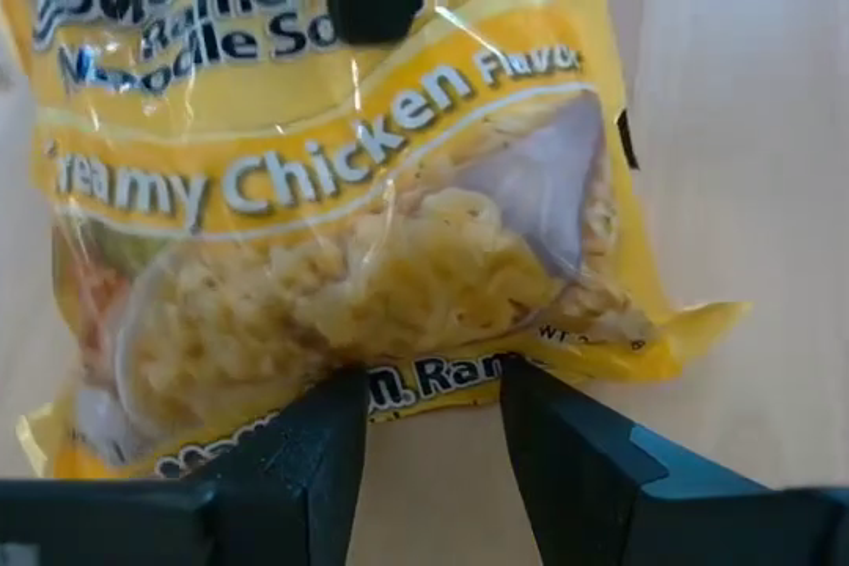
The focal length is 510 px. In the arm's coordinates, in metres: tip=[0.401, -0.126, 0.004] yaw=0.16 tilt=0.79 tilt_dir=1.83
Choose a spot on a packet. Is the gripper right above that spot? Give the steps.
Packet: pixel (337, 205)
Where the gripper would land: (432, 376)
Offset right in the picture ≈ -0.015 m
Offset up in the picture ≈ 0.020 m
Picture right, in the arm's axes = (cos(yaw), sin(yaw)) = (cos(0.16), sin(0.16)) = (0.987, 0.159)
Picture up, in the arm's axes = (-sin(yaw), cos(yaw)) = (-0.159, 0.987)
Move = offset right × picture right + offset up × picture up = -0.015 × (0.987, 0.159) + 0.020 × (-0.159, 0.987) = (-0.018, 0.017) m
Goal = tip + move = (0.401, -0.126) + (-0.018, 0.017) = (0.383, -0.109) m
Length of the move = √((-0.018)² + 0.017²) = 0.025 m
Lined up (within 0.02 m)? 0.025 ≥ 0.02, so no
